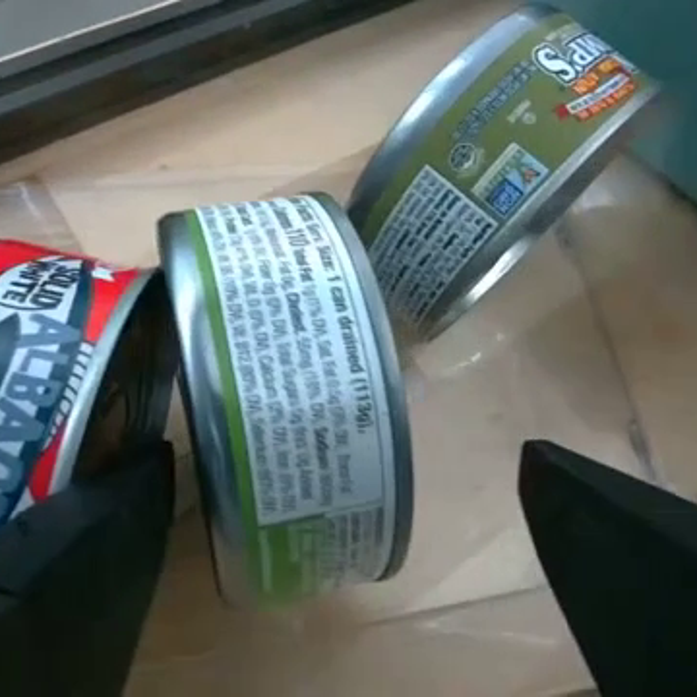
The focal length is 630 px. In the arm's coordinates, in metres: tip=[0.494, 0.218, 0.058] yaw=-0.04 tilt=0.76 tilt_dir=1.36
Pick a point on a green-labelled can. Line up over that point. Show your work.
Green-labelled can: pixel (289, 388)
Where the gripper would land: (352, 463)
Error right in the image ≈ -0.014 m
Error up in the image ≈ 0.005 m
Image right, in the arm's axes = (cos(yaw), sin(yaw)) = (cos(-0.04), sin(-0.04)) = (0.999, -0.040)
Image up, in the arm's axes = (-sin(yaw), cos(yaw)) = (0.040, 0.999)
Move = error right × image right + error up × image up = -0.014 × (0.999, -0.040) + 0.005 × (0.040, 0.999) = (-0.014, 0.006) m
New position = tip + move = (0.494, 0.218) + (-0.014, 0.006) = (0.480, 0.224) m
Length of the move = √((-0.014)² + 0.006²) = 0.015 m
Lined up before the move (within 0.02 m)? 0.015 < 0.02, so yes
